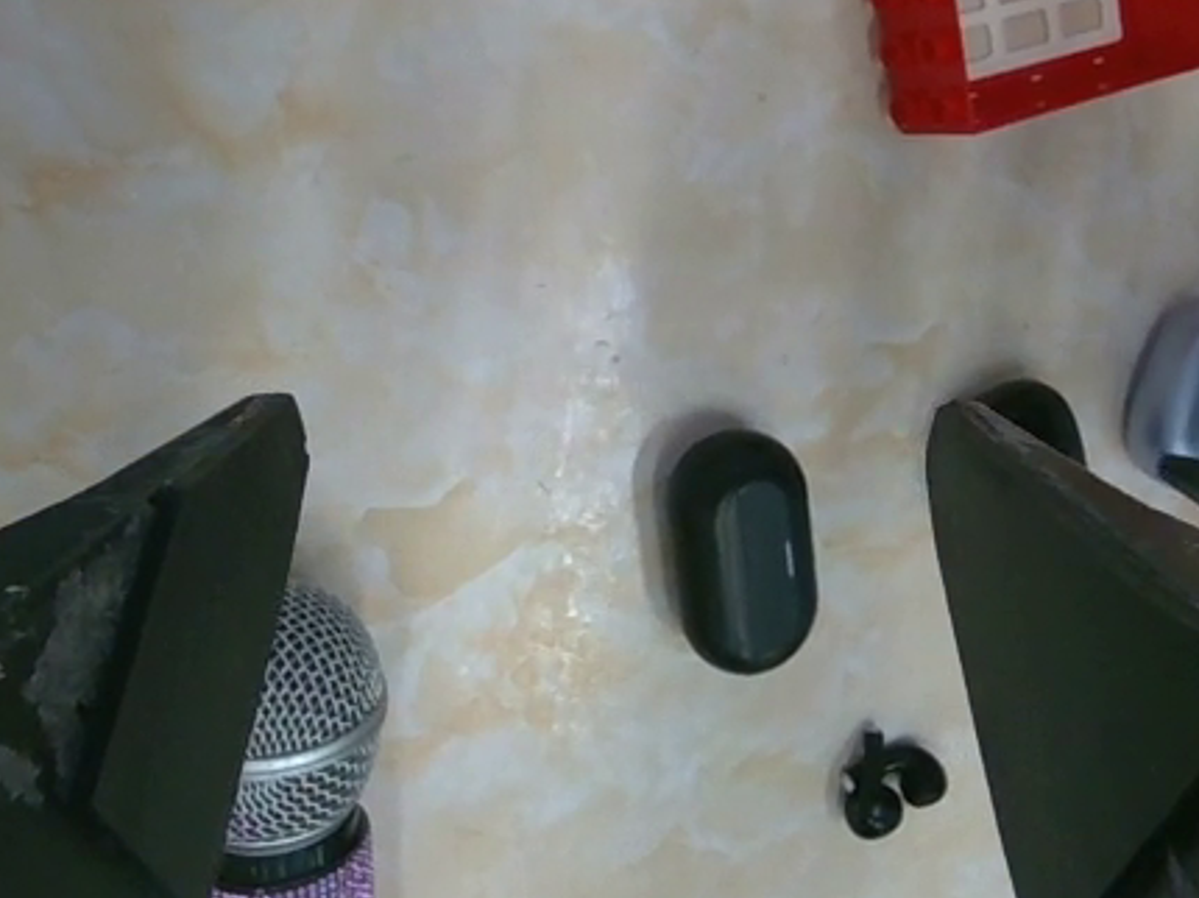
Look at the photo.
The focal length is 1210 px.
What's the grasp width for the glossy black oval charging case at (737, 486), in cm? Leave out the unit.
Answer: 3.7
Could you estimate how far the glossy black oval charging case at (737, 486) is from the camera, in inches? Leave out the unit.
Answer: 12.3
